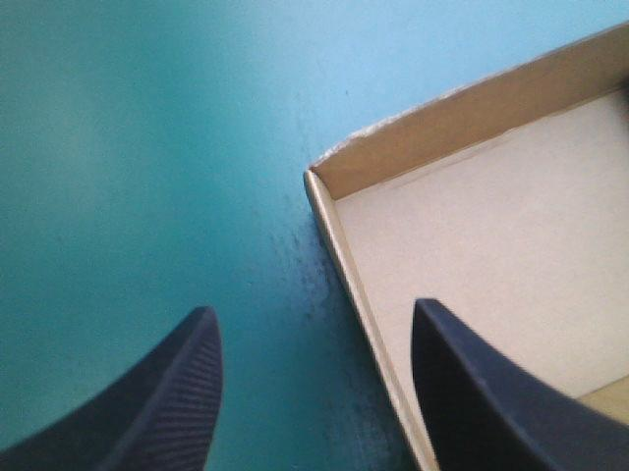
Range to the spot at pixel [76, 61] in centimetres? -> 36.9 cm.
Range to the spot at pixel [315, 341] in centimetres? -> 32.7 cm.
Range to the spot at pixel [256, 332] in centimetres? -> 32.9 cm.
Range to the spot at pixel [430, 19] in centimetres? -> 36.9 cm.
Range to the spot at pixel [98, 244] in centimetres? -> 34.3 cm.
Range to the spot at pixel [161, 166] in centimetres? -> 35.3 cm.
